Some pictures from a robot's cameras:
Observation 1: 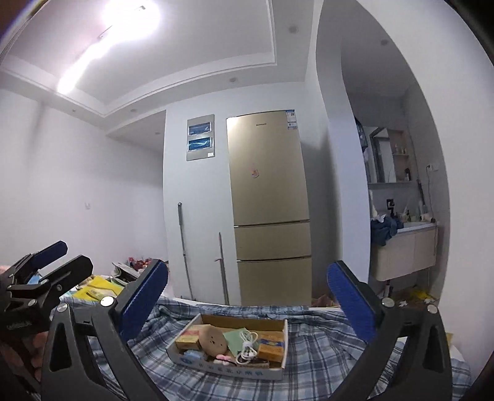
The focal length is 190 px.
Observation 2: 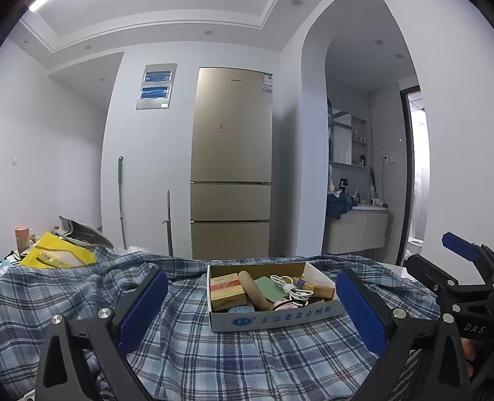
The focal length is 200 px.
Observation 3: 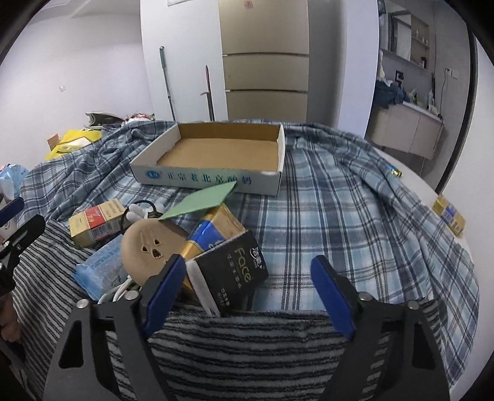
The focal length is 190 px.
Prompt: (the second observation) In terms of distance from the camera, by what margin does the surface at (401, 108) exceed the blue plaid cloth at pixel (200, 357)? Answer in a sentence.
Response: The gap is 1.36 m.

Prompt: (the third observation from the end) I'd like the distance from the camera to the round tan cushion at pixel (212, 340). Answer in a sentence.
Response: It's about 0.33 m away.

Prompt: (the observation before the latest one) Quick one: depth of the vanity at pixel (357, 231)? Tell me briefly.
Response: About 1.58 m.

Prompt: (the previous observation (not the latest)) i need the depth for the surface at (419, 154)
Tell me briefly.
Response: Around 1.82 m.

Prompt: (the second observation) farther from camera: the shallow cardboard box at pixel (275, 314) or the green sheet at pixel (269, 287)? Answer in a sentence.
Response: The more distant is the green sheet.

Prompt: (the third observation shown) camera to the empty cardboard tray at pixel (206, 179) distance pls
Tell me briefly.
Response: Roughly 0.26 m.

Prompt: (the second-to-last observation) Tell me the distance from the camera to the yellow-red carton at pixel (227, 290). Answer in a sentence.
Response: That's 0.31 m.

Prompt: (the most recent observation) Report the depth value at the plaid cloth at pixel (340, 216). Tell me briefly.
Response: Maybe 0.23 m.

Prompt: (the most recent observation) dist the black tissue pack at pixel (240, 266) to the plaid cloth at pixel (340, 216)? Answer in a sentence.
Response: I get 0.16 m.

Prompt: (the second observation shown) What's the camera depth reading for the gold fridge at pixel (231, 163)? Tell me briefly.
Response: Close to 1.26 m.

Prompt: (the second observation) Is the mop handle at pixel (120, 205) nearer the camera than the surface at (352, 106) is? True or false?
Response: True.

